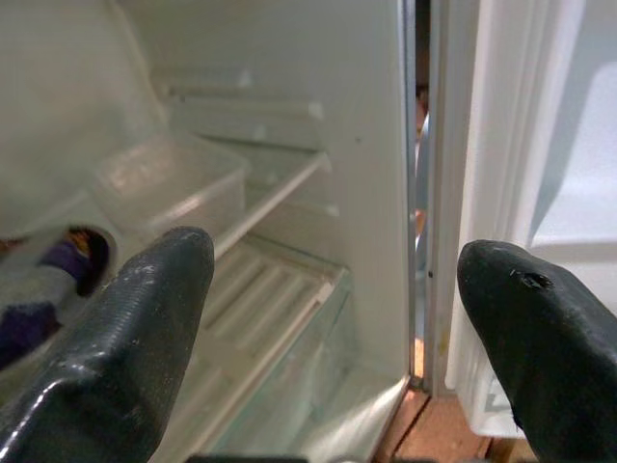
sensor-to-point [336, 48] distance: 337 millimetres
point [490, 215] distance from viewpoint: 322 millimetres
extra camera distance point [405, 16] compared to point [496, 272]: 211 millimetres
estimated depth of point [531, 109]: 237 millimetres
